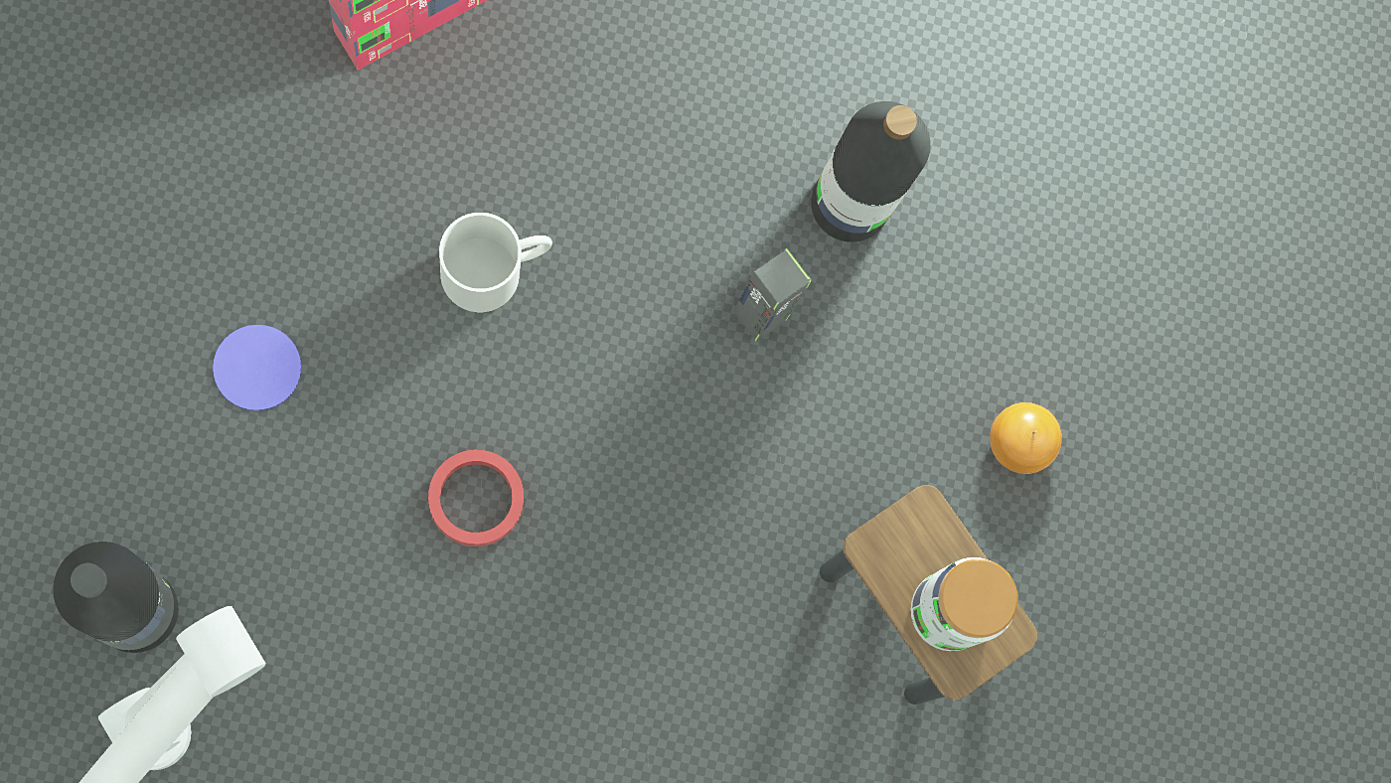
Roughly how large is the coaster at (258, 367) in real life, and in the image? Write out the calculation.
Actual size: about 9.1 cm
Edge pixels: (214, 367), (300, 367)
Size in the image = 300 - 214 = 86 px
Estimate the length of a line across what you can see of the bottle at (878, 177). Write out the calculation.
Actual size: about 8.5 cm
Edge pixels: (833, 150), (905, 193)
Size in the image = sqrt((905 - 833)^2 + (193 - 150)^2) = 84 px
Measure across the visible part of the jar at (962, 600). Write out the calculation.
Actual size: about 7.7 cm
Edge pixels: (946, 568), (983, 642)
Size in the image = sqrt((983 - 946)^2 + (642 - 568)^2) = 83 px
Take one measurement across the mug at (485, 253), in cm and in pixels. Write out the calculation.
Actual size: about 10.0 cm
Edge pixels: (450, 298), (509, 224)
Size in the image = sqrt((509 - 450)^2 + (298 - 224)^2) = 95 px
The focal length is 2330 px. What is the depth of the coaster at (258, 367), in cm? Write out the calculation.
Depth = focal length * actual size / size in the image = 2330 * 9.1 / 86 = 246.5 cm
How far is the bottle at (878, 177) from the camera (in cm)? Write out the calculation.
Depth = focal length * actual size / size in the image = 2330 * 8.5 / 84 = 235.8 cm
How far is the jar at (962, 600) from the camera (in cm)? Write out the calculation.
Depth = focal length * actual size / size in the image = 2330 * 7.7 / 83 = 216.2 cm
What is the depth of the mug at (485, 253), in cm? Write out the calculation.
Depth = focal length * actual size / size in the image = 2330 * 10.0 / 95 = 245.3 cm
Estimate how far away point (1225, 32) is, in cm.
265.1
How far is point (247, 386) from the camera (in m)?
2.47
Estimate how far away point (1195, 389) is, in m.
2.57
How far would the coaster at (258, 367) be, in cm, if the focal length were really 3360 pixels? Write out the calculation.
Depth = focal length * actual size / size in the image = 3360 * 9.1 / 86 = 355.5 cm
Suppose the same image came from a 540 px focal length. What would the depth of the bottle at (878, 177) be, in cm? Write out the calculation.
Depth = focal length * actual size / size in the image = 540 * 8.5 / 84 = 54.6 cm
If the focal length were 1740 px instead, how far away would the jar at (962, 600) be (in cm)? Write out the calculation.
Depth = focal length * actual size / size in the image = 1740 * 7.7 / 83 = 161.4 cm
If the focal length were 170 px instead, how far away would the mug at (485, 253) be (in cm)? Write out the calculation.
Depth = focal length * actual size / size in the image = 170 * 10.0 / 95 = 17.9 cm
